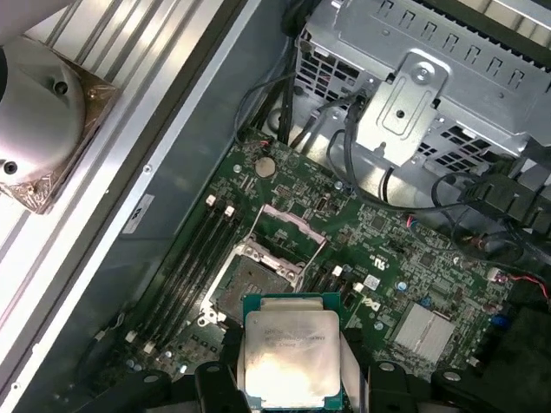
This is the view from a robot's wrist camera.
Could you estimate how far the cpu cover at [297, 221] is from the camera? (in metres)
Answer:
0.335 m
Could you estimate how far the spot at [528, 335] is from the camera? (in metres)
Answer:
0.281 m
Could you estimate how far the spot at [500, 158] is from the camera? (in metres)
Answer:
0.275 m
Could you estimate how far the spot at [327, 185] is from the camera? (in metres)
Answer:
0.340 m
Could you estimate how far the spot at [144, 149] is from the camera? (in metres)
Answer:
0.192 m
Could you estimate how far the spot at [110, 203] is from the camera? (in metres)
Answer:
0.189 m
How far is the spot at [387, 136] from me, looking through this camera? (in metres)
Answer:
0.260 m
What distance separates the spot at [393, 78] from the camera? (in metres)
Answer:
0.269 m
